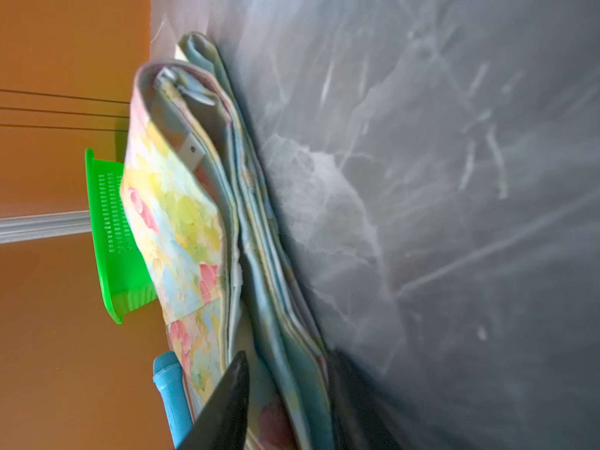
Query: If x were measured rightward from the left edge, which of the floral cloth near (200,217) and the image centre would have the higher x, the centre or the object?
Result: The centre.
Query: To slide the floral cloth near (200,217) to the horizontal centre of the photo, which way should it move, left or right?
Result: Right.
